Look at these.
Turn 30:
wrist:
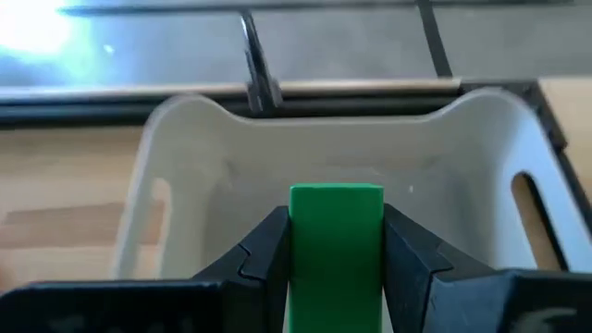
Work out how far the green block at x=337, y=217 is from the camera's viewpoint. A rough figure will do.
roughly 9cm

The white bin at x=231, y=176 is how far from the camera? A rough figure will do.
roughly 23cm

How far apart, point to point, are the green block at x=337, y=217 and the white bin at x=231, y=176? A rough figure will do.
roughly 15cm

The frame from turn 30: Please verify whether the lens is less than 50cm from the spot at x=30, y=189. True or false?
true

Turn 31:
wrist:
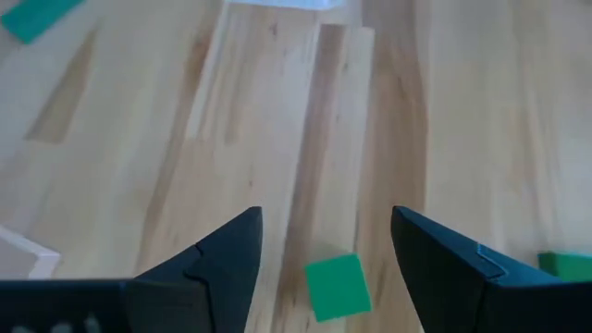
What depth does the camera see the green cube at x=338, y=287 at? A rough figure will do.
roughly 16cm

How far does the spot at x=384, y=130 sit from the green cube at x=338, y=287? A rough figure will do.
roughly 11cm

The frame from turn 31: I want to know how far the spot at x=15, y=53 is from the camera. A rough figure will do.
roughly 26cm

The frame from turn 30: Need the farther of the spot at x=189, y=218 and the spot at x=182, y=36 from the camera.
the spot at x=182, y=36

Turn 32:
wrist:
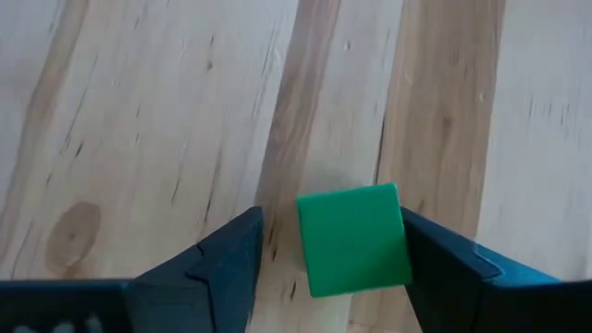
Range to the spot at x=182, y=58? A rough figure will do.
roughly 13cm

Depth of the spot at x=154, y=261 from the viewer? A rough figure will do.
roughly 12cm

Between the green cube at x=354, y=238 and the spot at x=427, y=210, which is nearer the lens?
the green cube at x=354, y=238

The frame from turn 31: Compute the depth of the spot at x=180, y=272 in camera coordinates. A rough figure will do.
roughly 6cm

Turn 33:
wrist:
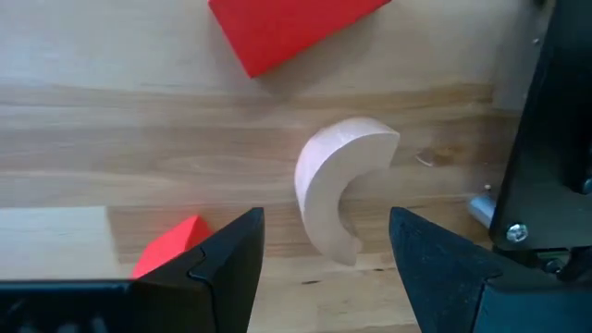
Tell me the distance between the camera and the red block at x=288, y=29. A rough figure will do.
roughly 11cm

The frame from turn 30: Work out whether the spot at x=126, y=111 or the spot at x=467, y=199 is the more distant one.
the spot at x=126, y=111

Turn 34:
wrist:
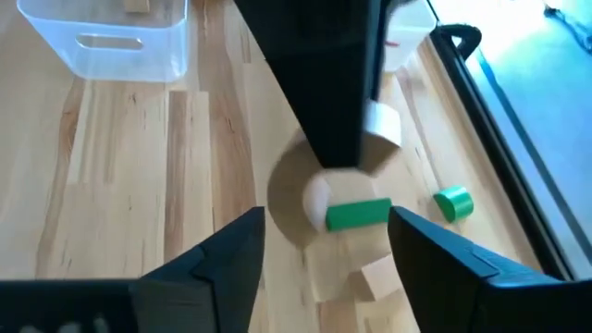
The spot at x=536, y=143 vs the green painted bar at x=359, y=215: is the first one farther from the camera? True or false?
true

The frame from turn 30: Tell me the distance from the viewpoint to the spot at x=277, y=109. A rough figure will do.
roughly 24cm

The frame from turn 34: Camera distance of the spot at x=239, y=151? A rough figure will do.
roughly 33cm

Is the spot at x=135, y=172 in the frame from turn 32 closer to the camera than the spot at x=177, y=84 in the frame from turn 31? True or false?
true

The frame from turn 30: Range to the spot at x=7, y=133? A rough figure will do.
roughly 25cm

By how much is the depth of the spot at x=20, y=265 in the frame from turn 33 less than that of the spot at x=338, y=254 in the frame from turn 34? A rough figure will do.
16cm

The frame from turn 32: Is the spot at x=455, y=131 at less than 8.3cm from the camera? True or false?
false

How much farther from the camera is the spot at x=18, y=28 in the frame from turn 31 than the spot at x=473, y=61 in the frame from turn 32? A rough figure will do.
12cm

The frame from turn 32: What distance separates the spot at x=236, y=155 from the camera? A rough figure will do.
roughly 12cm

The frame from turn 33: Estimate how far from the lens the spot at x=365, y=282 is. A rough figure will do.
roughly 17cm

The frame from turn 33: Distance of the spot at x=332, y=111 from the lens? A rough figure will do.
roughly 13cm

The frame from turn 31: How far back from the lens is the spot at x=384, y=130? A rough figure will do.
roughly 22cm

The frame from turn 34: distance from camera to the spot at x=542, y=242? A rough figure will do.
roughly 35cm

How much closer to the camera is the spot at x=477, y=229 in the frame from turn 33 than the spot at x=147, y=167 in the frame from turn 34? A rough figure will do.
13cm

